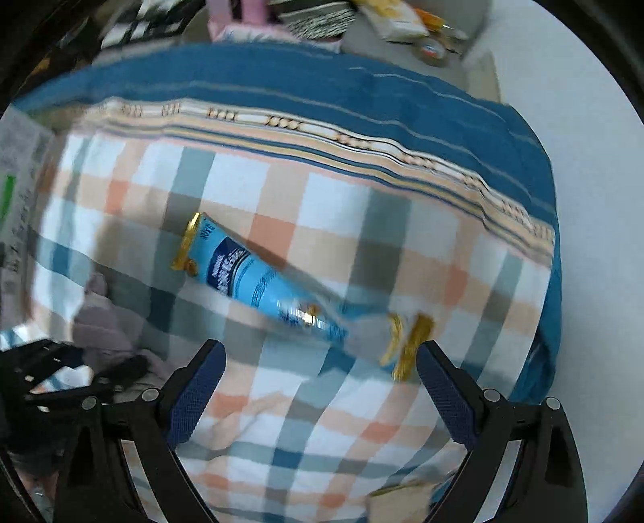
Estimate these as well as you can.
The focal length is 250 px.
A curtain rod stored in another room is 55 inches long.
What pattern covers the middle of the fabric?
Plaid checks
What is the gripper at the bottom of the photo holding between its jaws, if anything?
The gripper is not holding anything between its jaws.
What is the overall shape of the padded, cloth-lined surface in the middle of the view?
Round
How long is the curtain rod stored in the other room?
The curtain rod is 55 inches long.
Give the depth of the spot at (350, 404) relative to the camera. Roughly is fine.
0.18 metres
